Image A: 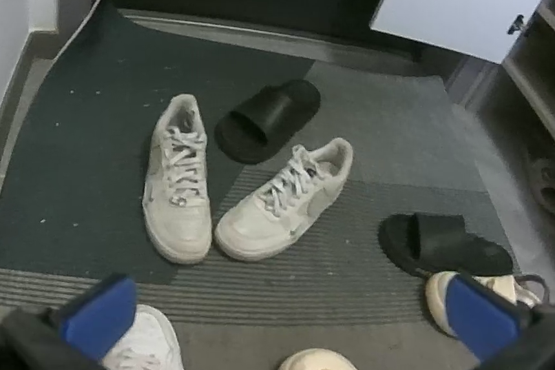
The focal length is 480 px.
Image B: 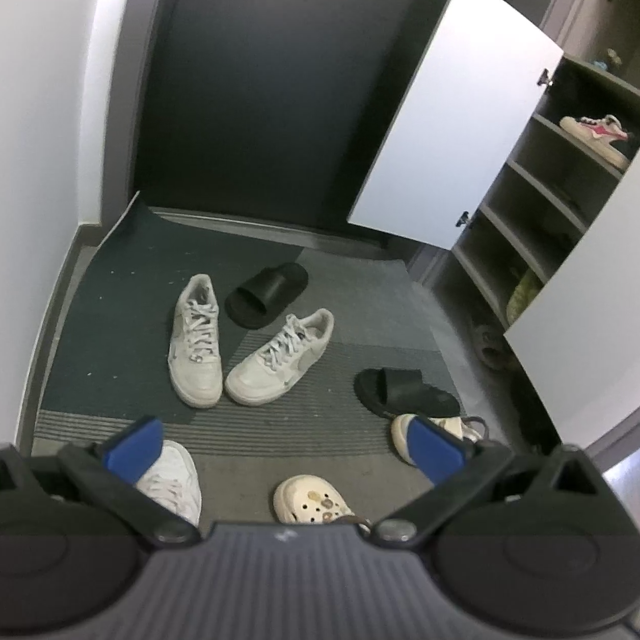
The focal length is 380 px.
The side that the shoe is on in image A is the left.
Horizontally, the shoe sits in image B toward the left.
